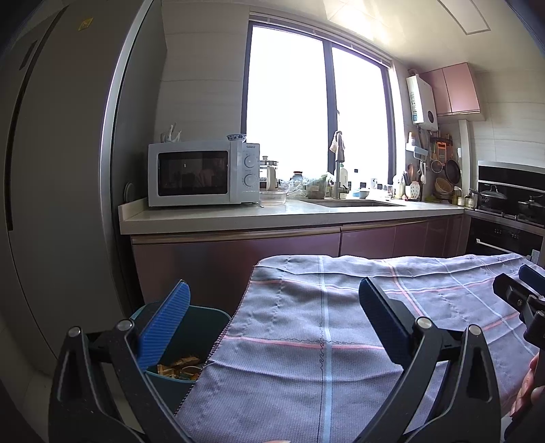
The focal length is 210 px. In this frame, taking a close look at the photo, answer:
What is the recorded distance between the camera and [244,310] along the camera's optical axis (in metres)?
0.293

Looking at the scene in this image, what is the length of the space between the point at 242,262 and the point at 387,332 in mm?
599

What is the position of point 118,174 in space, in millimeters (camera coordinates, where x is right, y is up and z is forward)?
(-487, 141, 509)

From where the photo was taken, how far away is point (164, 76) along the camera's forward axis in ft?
2.903

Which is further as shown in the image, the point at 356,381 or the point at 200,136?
the point at 200,136

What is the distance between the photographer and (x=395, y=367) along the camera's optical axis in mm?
161

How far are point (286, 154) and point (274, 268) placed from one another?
3.553 feet

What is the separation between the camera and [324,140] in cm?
144.3

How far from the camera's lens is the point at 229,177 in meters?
0.765

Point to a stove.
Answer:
(510, 201)

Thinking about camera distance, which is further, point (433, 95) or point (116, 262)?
point (433, 95)

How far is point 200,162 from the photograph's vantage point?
738 millimetres

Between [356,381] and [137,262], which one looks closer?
[356,381]

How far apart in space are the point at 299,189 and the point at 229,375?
1138 millimetres

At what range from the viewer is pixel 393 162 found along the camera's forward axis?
1709 mm

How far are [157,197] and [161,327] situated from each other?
761 millimetres

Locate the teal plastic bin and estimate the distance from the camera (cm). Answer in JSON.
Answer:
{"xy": [209, 315], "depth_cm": 36.4}

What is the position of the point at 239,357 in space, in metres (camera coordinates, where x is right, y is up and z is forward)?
(-0.039, -0.154, 0.195)

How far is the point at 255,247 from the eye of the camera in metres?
0.650
